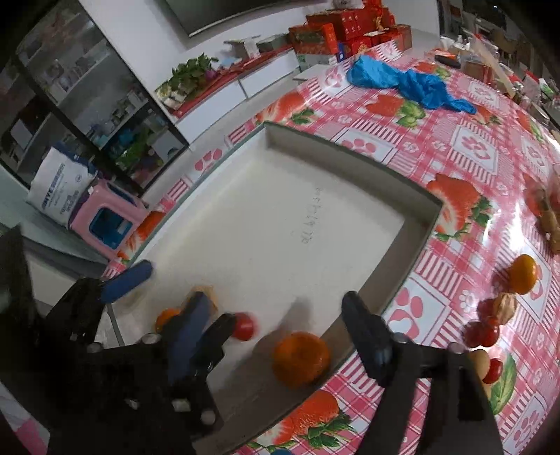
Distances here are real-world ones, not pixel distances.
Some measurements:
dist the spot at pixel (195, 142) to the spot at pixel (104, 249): 91.5 centimetres
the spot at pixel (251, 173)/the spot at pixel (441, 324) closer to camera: the spot at pixel (441, 324)
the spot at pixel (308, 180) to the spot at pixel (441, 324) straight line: 18.4 centimetres
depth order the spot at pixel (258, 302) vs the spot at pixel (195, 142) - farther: the spot at pixel (195, 142)
